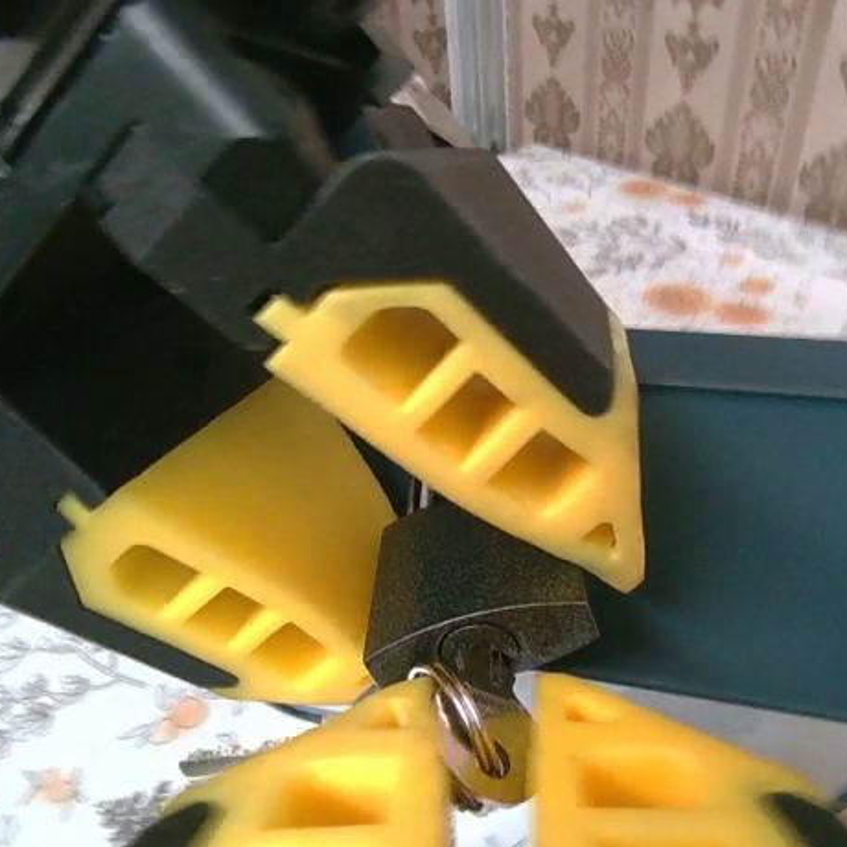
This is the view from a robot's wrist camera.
The hand-frame displacement from the fingertips to the grainy dark padlock is 0.00 m left, 0.01 m up and 0.01 m forward.
